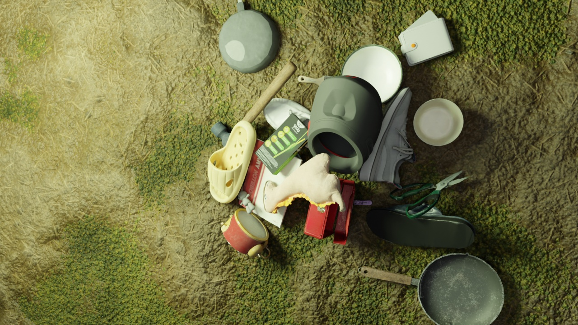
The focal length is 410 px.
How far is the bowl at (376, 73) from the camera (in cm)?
106.5
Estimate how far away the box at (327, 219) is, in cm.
108.3
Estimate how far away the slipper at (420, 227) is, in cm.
105.6
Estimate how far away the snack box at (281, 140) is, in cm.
108.5
